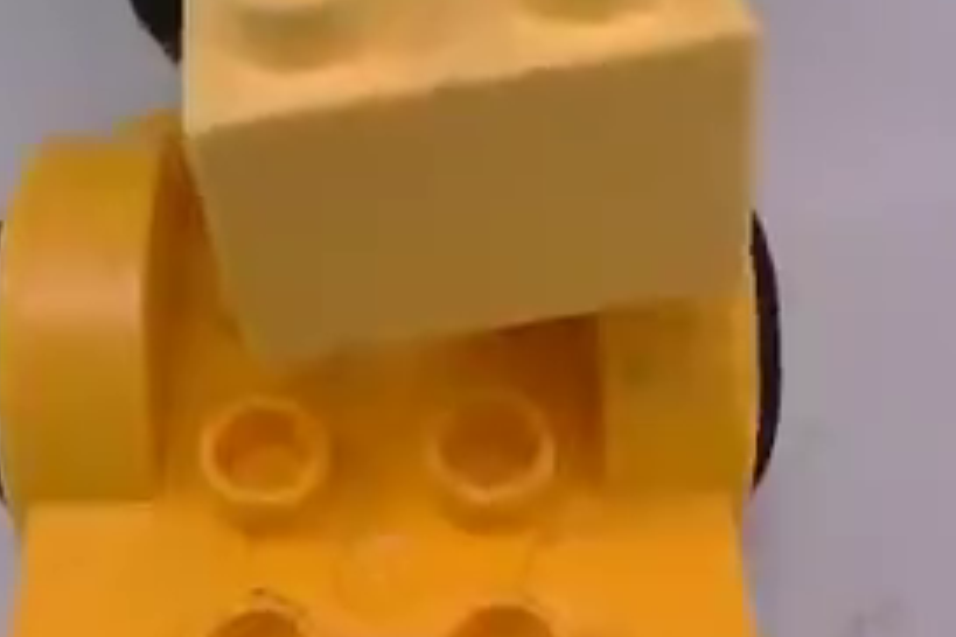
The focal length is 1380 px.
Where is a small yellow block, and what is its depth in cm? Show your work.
Location: (474, 40)
Opposite edges: (188, 103), (752, 13)
Apparent size = sqrt((752 - 188)^2 + (103 - 13)^2) = 571 px
Real size: about 3.2 cm
Depth = focal length * real size / apparent size = 1380 * 3.2 / 571 = 7.7 cm
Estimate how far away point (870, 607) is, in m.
0.118
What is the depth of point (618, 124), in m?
0.078
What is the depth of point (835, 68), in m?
0.160
